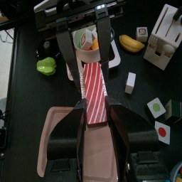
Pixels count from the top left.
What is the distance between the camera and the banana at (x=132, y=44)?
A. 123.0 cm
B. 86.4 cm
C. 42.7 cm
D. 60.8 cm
C. 42.7 cm
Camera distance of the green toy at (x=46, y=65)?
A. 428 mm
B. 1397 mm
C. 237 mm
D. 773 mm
A. 428 mm
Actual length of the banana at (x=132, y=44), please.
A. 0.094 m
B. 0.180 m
A. 0.094 m
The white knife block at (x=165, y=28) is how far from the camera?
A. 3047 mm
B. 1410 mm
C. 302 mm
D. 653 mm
C. 302 mm
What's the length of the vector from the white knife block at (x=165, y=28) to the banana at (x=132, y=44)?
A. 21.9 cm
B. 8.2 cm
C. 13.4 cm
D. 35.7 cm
C. 13.4 cm
